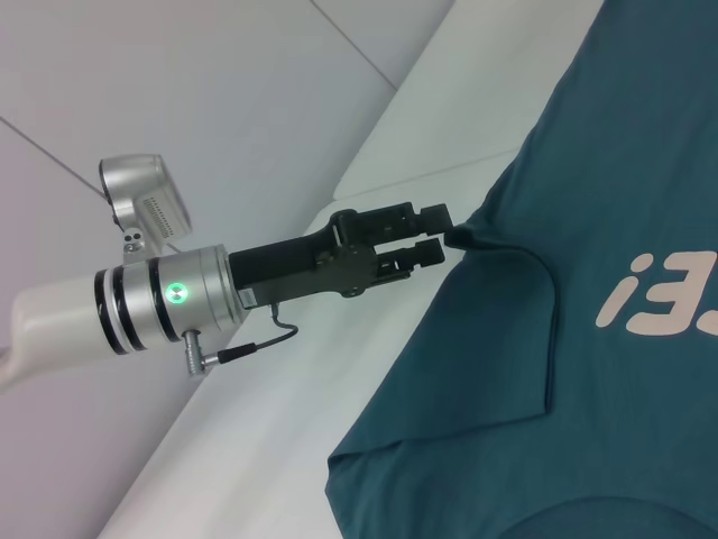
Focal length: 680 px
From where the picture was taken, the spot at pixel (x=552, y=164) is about 54.1 centimetres away.
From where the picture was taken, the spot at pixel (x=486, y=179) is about 62.0 centimetres away.
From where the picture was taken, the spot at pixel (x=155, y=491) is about 77.4 centimetres away.
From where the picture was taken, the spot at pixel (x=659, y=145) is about 45.3 centimetres away.
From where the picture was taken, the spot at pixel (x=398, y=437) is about 47.0 centimetres away.
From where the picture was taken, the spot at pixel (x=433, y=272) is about 58.9 centimetres away.
